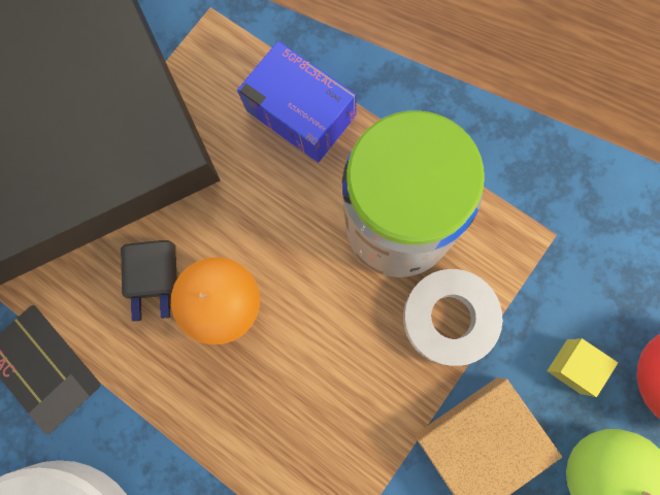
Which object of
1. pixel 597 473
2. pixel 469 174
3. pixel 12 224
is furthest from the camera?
pixel 12 224

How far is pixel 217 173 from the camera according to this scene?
1.458ft

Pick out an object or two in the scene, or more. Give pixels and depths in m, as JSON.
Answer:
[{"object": "plug", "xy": [149, 274], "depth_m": 0.415}, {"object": "box", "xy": [488, 442], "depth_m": 0.374}, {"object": "cube", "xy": [582, 367], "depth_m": 0.381}]

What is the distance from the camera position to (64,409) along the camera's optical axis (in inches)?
16.48

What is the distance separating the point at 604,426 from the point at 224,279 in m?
0.29

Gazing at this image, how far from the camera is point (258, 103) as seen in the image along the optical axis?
1.363ft

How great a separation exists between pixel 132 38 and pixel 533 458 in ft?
1.38

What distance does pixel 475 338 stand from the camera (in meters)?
0.40

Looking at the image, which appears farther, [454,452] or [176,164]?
[176,164]

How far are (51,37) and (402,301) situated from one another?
0.34m

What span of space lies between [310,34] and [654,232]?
315mm

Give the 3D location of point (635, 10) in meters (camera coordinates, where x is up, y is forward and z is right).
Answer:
(0.531, 1.249, 0.686)

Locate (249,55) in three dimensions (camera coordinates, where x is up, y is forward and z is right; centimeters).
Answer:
(16.1, 46.7, -6.8)

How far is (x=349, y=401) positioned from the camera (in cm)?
41.1

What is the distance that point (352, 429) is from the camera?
1.335 feet

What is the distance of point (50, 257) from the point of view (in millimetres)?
433

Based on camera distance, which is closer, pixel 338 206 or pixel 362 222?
pixel 362 222

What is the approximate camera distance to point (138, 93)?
41.9 centimetres
